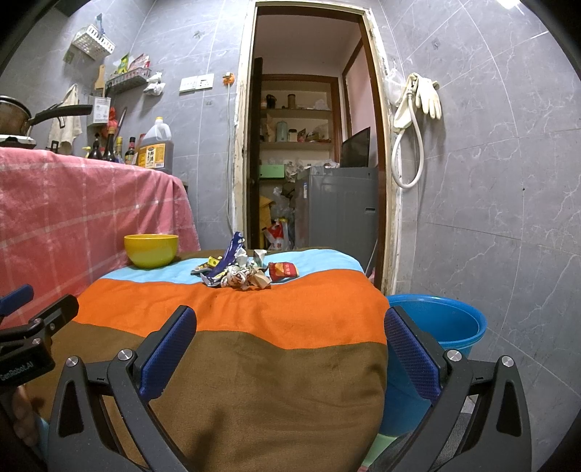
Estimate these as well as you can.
- pixel (x=221, y=301) range from camera: 0.266 m
- pixel (x=365, y=209) range from camera: 1.338 m
- pixel (x=232, y=68) range from camera: 0.809 m
- pixel (x=332, y=176) range from camera: 1.284 m
